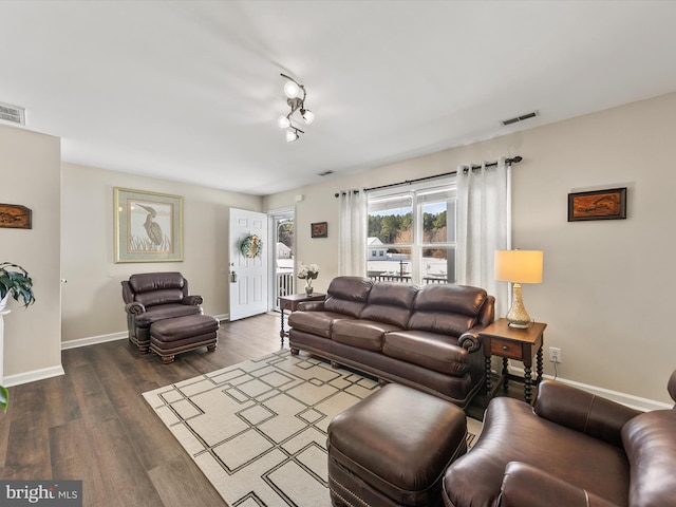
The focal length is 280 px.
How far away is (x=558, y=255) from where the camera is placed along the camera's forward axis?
2758 millimetres

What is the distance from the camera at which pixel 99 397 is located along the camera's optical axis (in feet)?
8.47

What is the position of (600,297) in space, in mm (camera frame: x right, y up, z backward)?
(2384, -398, -2549)

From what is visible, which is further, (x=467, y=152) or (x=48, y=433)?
(x=467, y=152)

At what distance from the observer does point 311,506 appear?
1.50 m

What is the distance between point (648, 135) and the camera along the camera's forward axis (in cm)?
235

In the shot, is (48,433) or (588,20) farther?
(48,433)

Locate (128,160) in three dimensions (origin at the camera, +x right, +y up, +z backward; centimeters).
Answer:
(-288, 128, -386)

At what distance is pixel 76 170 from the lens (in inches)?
158

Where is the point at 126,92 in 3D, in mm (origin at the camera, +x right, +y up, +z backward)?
(-1701, 1294, -2254)

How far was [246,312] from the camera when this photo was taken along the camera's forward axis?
5.64m

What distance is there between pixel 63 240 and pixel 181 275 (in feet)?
5.01

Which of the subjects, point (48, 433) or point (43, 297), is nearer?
point (48, 433)

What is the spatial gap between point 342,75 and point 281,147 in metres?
1.59

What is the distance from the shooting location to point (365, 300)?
147 inches

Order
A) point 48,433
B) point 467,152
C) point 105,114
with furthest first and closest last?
point 467,152
point 105,114
point 48,433

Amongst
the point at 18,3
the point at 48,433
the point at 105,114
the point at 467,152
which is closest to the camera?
the point at 18,3

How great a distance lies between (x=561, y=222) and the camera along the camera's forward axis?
9.02ft

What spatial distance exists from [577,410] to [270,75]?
2747mm

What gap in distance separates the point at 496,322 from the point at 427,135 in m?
2.10

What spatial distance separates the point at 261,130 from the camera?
2971 mm

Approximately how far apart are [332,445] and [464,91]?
8.68 ft

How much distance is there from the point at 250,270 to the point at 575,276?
16.7 feet
